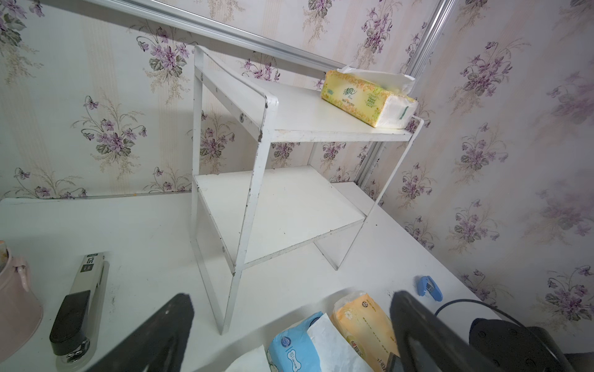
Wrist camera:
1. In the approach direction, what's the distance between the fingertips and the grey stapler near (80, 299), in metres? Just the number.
0.123
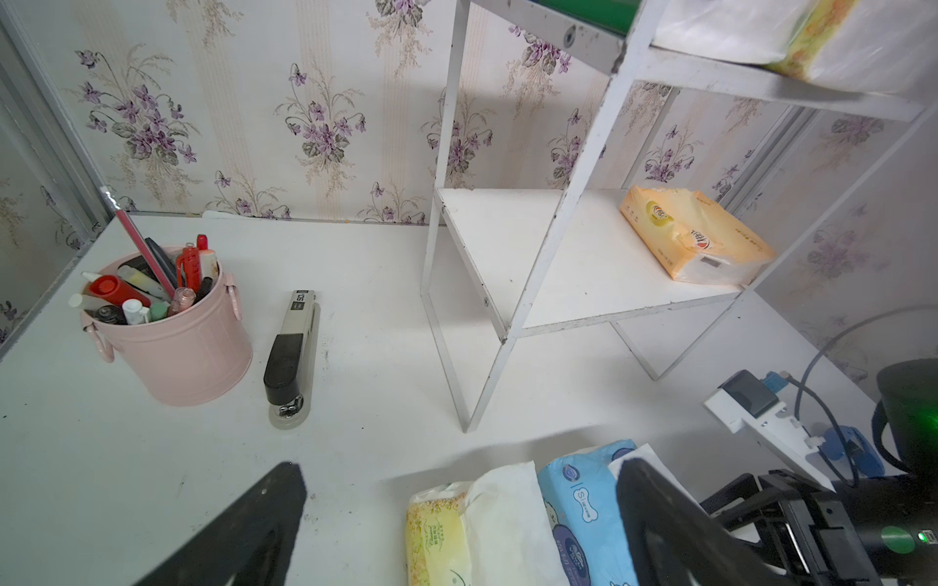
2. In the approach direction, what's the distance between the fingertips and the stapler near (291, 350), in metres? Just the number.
0.201
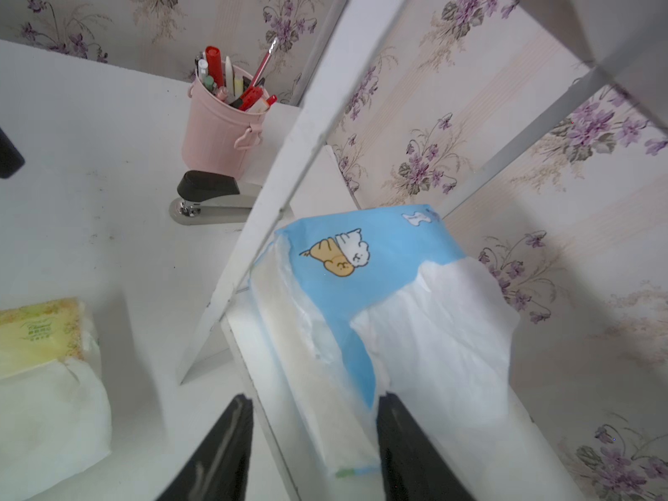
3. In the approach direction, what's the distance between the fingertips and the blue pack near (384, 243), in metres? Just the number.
0.078
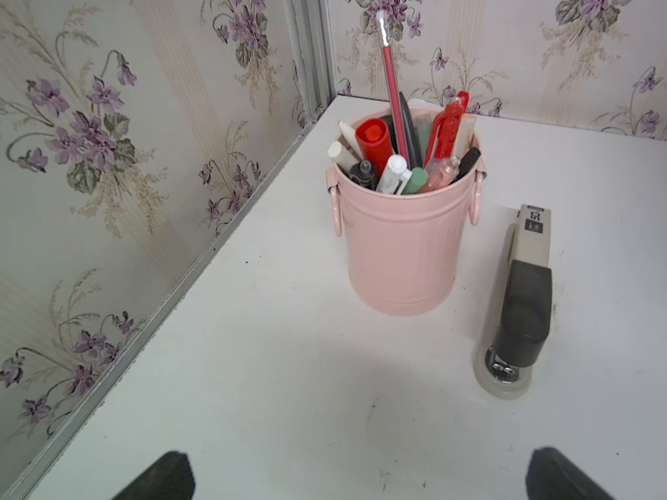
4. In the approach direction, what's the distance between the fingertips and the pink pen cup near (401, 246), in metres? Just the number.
0.142
